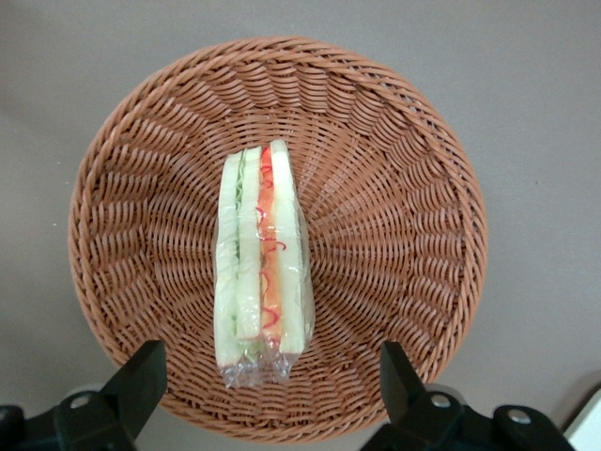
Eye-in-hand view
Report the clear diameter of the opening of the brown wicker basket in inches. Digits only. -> 10.7
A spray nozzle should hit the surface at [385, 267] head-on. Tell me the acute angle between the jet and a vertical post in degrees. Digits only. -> 5
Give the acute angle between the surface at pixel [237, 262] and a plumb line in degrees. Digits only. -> 43
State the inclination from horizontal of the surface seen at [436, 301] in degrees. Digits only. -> 65
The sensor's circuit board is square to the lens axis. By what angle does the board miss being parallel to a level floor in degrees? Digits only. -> 10
